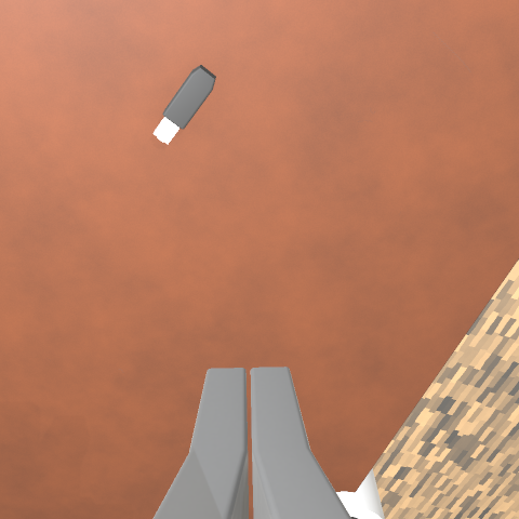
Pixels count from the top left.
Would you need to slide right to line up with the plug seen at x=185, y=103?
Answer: No
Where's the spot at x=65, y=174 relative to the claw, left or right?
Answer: Left
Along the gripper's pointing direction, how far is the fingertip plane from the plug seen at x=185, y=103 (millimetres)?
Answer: 265 millimetres
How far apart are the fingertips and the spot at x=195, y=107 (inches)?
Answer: 10.5 inches
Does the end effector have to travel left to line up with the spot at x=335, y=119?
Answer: No
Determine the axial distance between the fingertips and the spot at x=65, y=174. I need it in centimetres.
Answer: 27.8 centimetres
